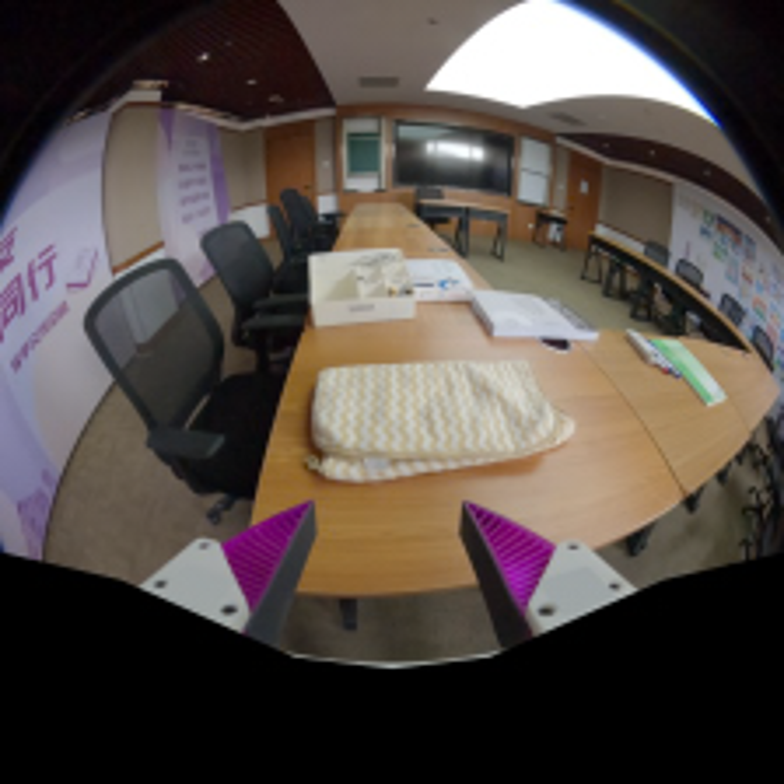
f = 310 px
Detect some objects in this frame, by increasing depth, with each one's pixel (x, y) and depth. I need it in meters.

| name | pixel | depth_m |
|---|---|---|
| folded yellow striped cloth | [393, 421] | 0.369 |
| white storage box | [365, 285] | 0.619 |
| white book | [505, 313] | 0.620 |
| black office chair | [152, 330] | 0.656 |
| white book | [432, 281] | 0.744 |
| black office chair | [271, 323] | 0.927 |
| black office chair | [292, 278] | 1.609 |
| black office chair | [309, 236] | 2.222 |
| wooden door | [288, 148] | 3.885 |
| large black screen | [425, 155] | 4.188 |
| wooden door | [586, 176] | 4.366 |

